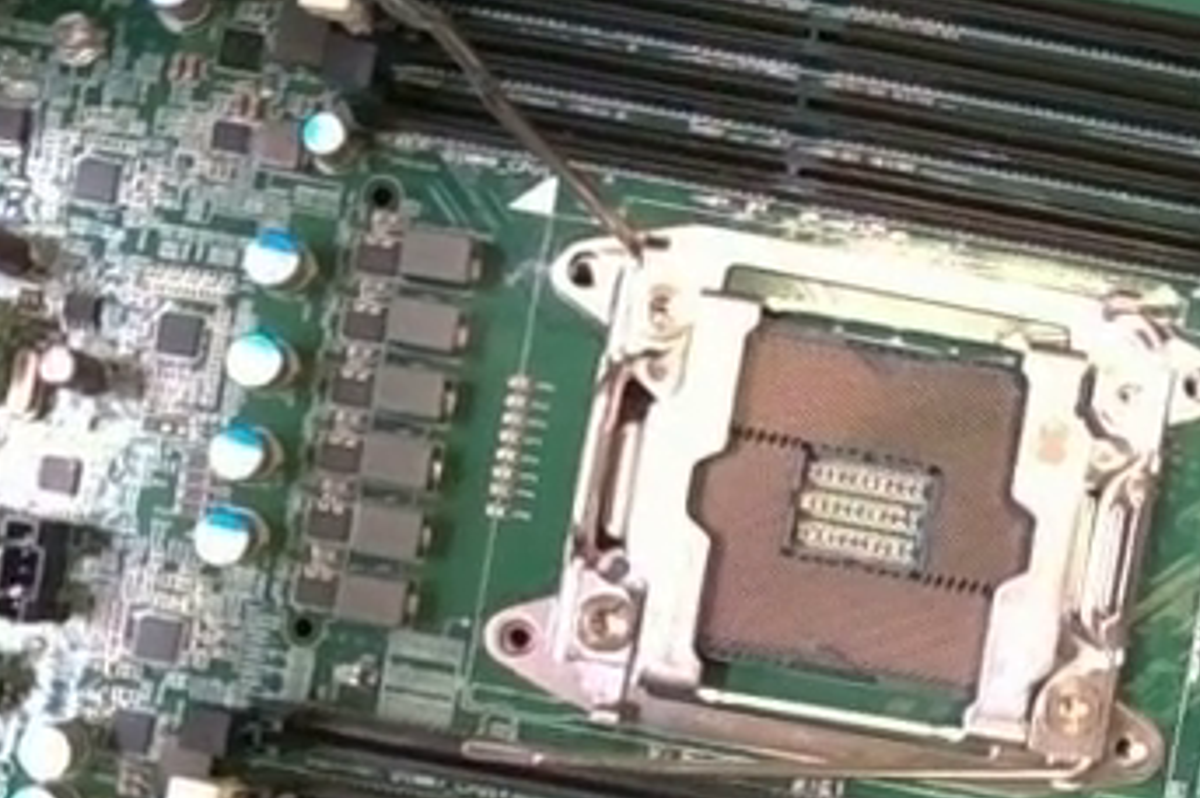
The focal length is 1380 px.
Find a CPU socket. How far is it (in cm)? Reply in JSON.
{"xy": [862, 505], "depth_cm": 20.8}
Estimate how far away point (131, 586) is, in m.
0.21
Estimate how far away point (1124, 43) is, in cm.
20.2
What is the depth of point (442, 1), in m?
0.20
